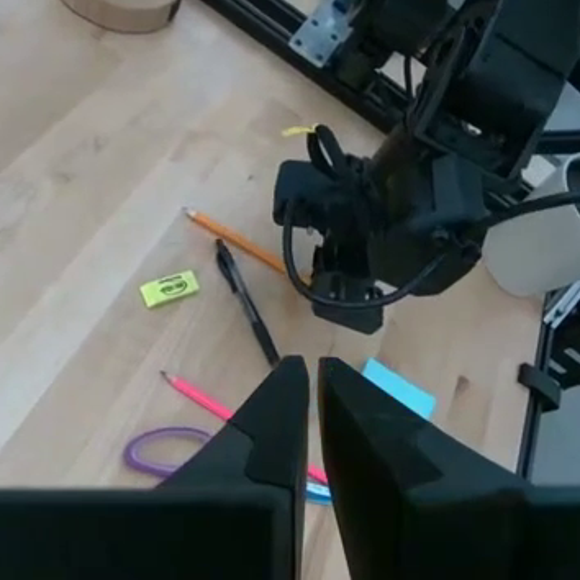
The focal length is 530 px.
> Which is closer to the gripper's jaws: the black pen @ [226, 266], or the scissors @ [187, 435]? Answer in JSON.
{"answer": "scissors"}
> How far must the end effector travel sideways and vertically to aim directly at the pink pencil @ [181, 384]? Give it in meters. Answer in JSON. Count right and up as positive.
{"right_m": -0.080, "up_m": -0.163}
> After a 0.6 m push forward along its pointing axis, is the end effector still shy of the pink pencil @ [181, 384]? Answer in JSON.
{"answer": false}
> what sideways move puts the gripper in line with the orange pencil @ [202, 220]? Give it in meters. Answer in JSON. Count right as positive.
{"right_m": -0.072}
> From the fingertips, how far forward (along the gripper axis) is the orange pencil @ [202, 220]? Give it in meters. Answer in JSON.
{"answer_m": 0.398}
